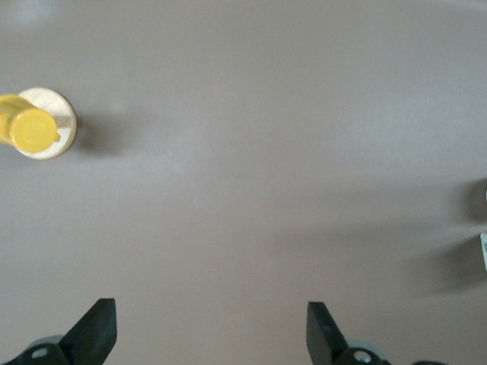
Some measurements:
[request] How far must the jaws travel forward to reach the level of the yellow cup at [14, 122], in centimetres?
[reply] 29.3
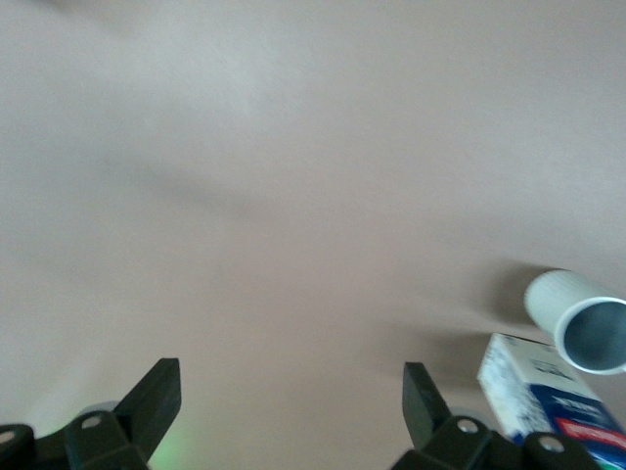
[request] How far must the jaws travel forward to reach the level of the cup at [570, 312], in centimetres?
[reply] 20.8
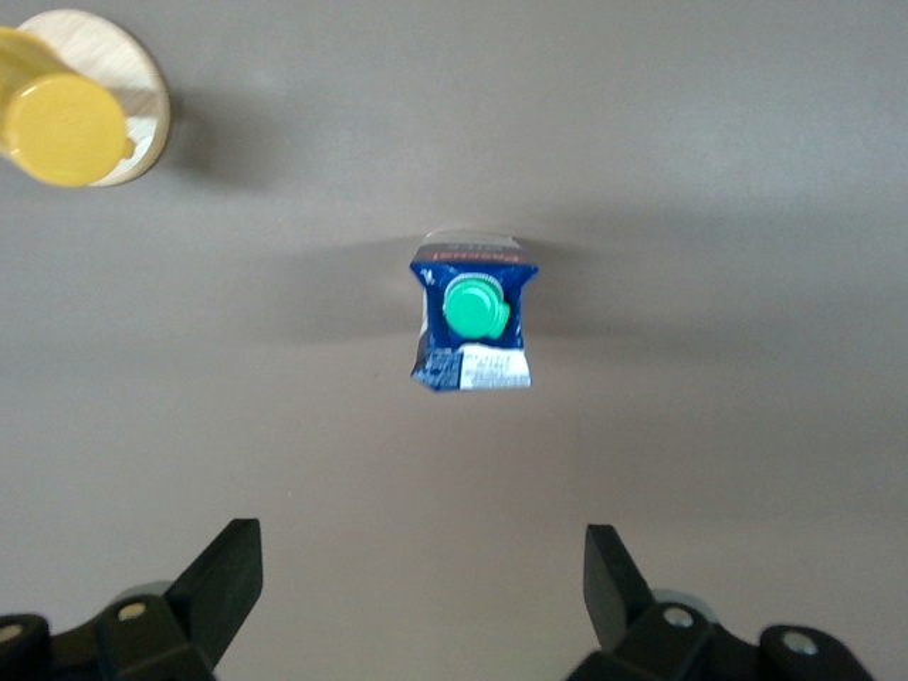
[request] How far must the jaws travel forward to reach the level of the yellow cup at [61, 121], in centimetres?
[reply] 16.7
